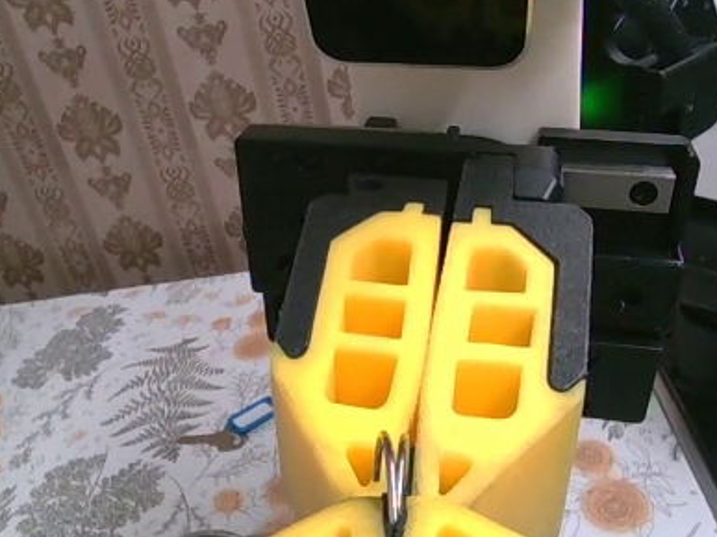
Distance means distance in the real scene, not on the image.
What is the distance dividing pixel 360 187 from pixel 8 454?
1.719 feet

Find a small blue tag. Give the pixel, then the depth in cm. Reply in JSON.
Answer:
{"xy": [238, 423], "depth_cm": 54.7}

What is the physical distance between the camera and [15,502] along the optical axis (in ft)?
1.71

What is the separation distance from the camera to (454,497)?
98 mm

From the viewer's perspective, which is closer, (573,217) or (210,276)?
(573,217)

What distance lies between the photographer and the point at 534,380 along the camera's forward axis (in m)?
0.11

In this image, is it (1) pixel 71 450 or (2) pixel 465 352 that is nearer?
(2) pixel 465 352

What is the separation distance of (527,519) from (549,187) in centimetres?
6.2

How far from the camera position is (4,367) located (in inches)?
26.72

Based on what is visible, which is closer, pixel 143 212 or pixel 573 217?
pixel 573 217

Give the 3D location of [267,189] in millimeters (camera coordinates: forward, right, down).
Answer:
(162, -20, -18)

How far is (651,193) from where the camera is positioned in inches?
6.09

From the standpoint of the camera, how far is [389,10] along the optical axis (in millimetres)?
132

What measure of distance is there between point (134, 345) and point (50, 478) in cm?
16.1

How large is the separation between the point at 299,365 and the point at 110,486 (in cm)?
45.7

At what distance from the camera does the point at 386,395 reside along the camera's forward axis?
0.12 metres

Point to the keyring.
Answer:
(391, 463)

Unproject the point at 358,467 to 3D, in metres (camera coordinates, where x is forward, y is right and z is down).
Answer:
(0.106, 0.000, 0.029)

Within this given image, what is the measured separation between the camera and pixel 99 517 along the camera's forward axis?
49.3cm
